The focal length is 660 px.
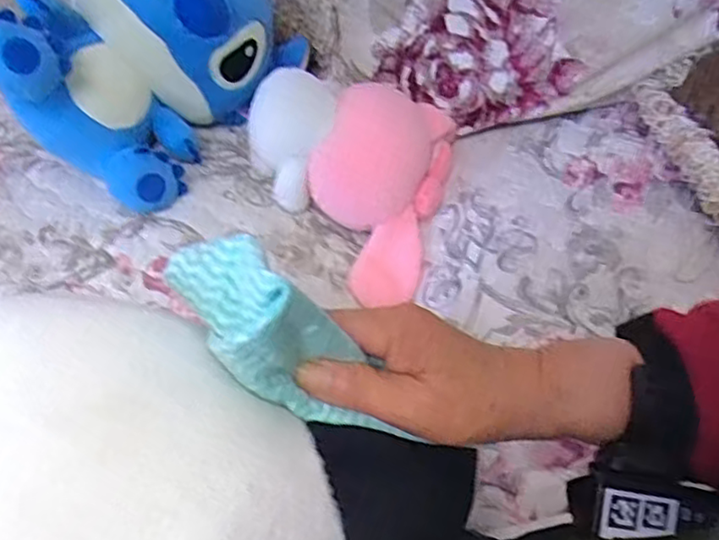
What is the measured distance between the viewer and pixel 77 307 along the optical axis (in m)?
0.278

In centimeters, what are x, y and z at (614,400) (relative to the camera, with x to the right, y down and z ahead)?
(11.8, 6.1, 30.7)

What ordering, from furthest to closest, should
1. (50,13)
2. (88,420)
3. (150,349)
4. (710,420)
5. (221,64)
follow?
(221,64) → (50,13) → (710,420) → (150,349) → (88,420)

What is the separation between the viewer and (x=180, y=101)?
0.715 metres

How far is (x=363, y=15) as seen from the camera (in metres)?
0.781

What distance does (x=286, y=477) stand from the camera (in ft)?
0.882

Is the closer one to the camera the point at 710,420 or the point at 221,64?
the point at 710,420

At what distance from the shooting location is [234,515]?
0.245 meters

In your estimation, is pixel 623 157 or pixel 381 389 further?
pixel 623 157

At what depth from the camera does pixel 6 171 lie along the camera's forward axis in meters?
0.720

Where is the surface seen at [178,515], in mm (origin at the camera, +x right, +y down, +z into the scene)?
(-63, 86, 232)

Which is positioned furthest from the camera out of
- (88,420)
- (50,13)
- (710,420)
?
(50,13)

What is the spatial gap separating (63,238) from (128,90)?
16.8 centimetres

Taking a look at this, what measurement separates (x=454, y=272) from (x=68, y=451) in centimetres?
50.3

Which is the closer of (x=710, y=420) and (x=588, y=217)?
(x=710, y=420)

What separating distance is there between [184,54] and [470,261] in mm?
360

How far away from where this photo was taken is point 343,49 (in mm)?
813

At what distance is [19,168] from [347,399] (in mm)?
572

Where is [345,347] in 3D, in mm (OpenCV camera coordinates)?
(-7, 36, 312)

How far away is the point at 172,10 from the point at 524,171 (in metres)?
0.407

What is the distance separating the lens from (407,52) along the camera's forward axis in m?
0.758

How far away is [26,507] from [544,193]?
24.15 inches

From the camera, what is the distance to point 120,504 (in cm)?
22.4
